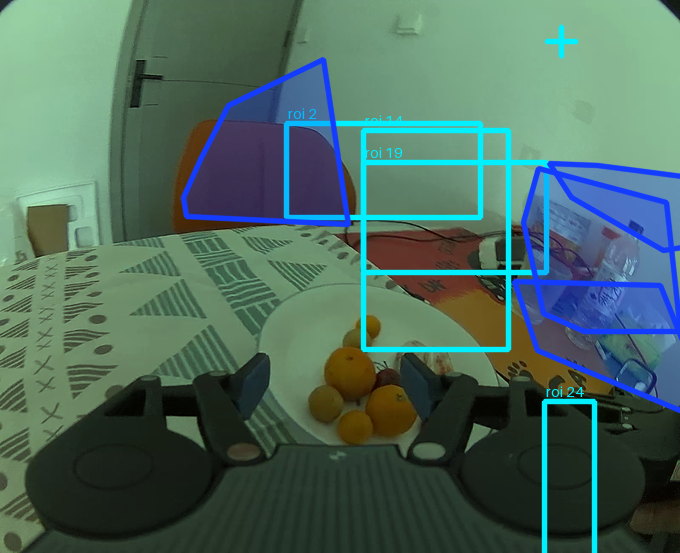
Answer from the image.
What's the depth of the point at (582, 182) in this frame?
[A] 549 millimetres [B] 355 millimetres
A
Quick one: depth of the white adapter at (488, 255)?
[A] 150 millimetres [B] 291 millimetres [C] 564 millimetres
C
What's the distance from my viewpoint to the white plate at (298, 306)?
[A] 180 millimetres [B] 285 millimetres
B
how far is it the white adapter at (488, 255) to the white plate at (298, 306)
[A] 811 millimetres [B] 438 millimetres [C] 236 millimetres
B
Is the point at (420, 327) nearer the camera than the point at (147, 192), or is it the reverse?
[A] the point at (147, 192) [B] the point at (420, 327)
B
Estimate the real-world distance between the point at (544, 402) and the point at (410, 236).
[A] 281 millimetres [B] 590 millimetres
B
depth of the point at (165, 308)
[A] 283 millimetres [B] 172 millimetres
A
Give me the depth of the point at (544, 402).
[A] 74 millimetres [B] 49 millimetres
A
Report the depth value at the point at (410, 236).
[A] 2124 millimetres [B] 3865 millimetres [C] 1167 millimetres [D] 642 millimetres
D
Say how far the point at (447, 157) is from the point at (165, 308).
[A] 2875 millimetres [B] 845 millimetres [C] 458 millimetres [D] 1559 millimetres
B
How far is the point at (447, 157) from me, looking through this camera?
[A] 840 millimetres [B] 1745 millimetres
A
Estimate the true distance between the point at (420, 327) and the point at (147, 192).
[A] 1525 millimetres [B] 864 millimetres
A
